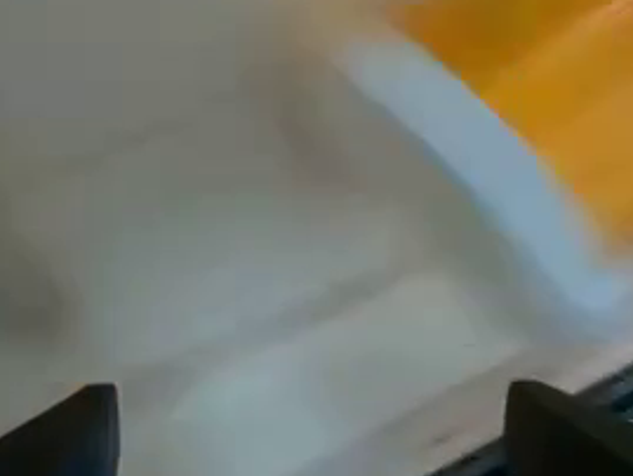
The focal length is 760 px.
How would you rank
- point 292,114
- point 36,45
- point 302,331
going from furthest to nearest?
point 302,331 > point 292,114 > point 36,45

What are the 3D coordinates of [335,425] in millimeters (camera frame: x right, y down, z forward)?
(3, 36, 147)

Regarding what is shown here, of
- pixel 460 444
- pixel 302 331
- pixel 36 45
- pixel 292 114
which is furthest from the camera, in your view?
pixel 460 444

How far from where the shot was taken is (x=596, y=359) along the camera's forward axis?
0.583 ft

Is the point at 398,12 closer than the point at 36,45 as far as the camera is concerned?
No

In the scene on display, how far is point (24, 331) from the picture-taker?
4.14 inches

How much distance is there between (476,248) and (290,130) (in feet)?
0.156

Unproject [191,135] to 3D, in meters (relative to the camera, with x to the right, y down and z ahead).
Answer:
(-0.017, -0.014, 0.104)

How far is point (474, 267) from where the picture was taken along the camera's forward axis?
143mm

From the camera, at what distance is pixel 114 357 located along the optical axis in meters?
0.115

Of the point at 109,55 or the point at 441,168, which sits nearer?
the point at 109,55

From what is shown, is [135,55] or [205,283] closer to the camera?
[135,55]

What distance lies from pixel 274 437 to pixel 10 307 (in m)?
0.058

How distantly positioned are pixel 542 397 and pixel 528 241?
0.050 meters

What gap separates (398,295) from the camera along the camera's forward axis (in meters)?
0.138

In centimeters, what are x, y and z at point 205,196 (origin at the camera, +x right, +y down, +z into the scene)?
(-1.6, -0.6, 10.9)

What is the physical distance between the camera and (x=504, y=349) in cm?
16.0

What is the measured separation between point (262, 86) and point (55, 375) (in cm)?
5.3

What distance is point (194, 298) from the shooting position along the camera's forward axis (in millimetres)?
117

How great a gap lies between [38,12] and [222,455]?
83mm

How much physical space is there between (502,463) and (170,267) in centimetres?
10.6

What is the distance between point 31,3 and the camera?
86 mm

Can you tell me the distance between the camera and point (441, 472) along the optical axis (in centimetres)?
17.0
